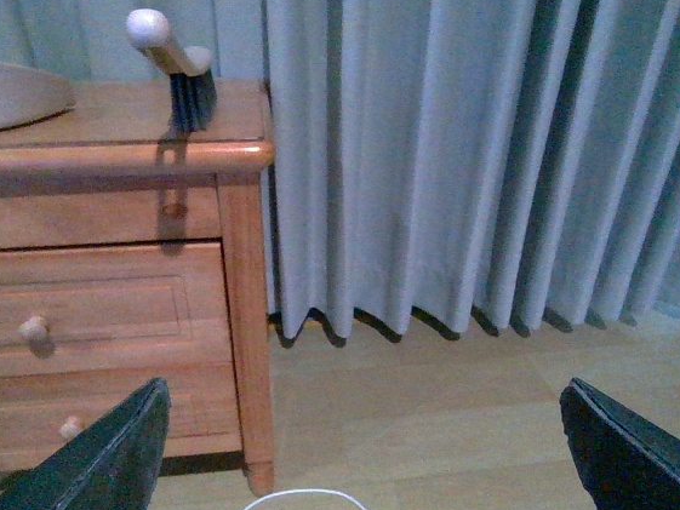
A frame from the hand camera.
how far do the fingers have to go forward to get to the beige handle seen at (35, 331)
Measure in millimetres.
293 millimetres.
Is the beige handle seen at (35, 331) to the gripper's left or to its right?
Left.
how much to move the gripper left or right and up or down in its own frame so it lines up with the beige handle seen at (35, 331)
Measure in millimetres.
279 millimetres left, then 192 millimetres down.
